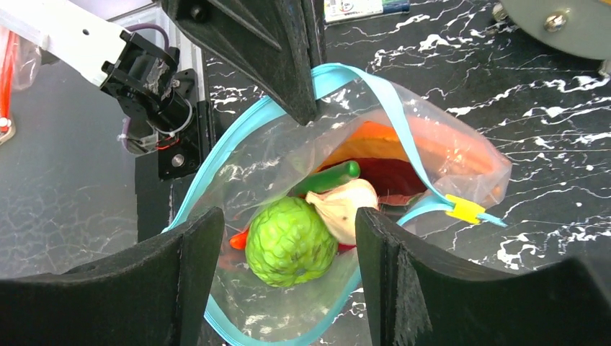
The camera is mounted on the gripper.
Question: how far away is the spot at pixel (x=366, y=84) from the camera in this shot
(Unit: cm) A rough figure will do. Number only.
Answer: 14

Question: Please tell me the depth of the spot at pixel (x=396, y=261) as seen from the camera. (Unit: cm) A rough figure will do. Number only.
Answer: 9

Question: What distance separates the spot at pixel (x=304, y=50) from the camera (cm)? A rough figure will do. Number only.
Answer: 14

